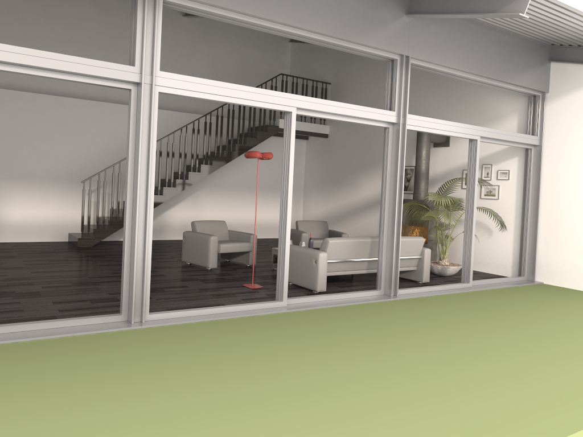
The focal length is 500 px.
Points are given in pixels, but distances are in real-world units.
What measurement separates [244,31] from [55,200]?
672 centimetres

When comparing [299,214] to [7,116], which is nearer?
[7,116]

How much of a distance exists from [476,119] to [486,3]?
13.5 ft

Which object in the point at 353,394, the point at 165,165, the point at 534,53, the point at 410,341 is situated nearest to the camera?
the point at 353,394

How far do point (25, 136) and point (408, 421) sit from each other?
9660 mm

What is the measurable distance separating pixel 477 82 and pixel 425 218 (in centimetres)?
227

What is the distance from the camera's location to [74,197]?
10620 millimetres

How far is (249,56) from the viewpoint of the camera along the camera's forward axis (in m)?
13.9

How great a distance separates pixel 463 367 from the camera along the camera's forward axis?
391 cm

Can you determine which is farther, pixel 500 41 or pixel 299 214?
pixel 299 214

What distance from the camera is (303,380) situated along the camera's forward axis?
3.48 m

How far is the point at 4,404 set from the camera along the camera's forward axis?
2898 mm

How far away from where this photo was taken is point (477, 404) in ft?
10.6

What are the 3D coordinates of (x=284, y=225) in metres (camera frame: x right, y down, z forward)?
(-0.07, 0.29, 5.57)

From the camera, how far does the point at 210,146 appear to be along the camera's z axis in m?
12.3

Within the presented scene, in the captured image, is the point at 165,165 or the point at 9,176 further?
the point at 165,165

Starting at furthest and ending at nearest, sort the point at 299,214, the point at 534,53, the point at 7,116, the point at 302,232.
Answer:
the point at 299,214 → the point at 7,116 → the point at 302,232 → the point at 534,53

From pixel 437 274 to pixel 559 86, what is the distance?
11.7ft

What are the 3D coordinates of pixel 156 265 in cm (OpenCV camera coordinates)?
(-215, 106, 806)

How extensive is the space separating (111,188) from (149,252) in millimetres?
6875

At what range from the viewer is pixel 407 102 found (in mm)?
6402

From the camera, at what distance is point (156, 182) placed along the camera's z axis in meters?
11.6

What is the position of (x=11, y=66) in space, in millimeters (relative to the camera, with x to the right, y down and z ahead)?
(-2275, -1073, 4094)
